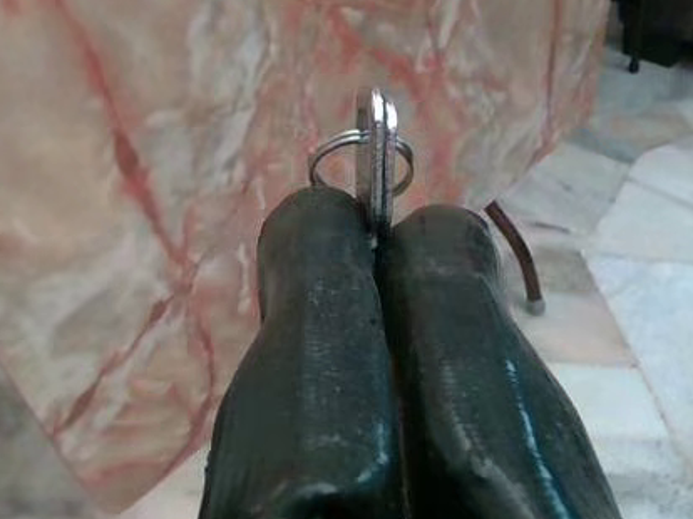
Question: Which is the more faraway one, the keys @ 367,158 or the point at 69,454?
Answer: The point at 69,454

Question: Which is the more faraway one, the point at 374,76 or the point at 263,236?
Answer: The point at 374,76

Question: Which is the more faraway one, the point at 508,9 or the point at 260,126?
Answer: The point at 508,9

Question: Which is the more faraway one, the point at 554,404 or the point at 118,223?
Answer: The point at 118,223

